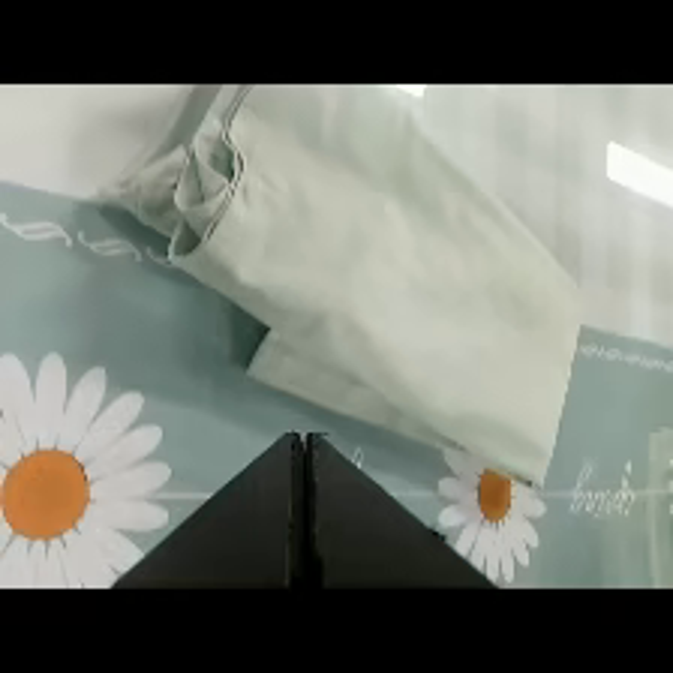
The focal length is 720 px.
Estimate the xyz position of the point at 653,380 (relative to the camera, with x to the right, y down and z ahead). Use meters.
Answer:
(0.311, 0.029, 0.660)

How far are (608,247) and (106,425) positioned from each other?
47.5cm

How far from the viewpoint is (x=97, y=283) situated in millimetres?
335

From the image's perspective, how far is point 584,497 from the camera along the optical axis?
57.7cm

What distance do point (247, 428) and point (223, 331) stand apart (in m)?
0.052

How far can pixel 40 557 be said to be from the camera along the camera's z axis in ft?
1.016

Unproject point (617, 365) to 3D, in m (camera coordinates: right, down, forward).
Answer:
(0.262, 0.015, 0.622)

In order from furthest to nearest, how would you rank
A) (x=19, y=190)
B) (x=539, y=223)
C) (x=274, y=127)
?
(x=539, y=223) > (x=274, y=127) > (x=19, y=190)

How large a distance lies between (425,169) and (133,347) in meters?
0.243

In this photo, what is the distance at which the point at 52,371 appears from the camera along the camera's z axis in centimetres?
31.9

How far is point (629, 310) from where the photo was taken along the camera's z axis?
0.641 meters

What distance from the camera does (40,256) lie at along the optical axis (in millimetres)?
320

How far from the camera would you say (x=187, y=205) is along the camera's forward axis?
1.199 feet

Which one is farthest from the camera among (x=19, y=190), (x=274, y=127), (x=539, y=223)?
(x=539, y=223)

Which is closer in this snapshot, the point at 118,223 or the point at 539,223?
the point at 118,223

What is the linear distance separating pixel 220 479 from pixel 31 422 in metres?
0.100

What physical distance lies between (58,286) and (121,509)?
106 mm

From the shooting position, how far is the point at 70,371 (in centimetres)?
32.4

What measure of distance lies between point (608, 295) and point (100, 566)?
48.0 cm

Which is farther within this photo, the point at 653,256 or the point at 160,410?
the point at 653,256

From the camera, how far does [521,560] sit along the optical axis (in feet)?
1.703

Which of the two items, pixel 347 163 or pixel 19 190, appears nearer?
pixel 19 190

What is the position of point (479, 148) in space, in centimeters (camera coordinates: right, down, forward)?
(12.0, -14.4, 52.1)
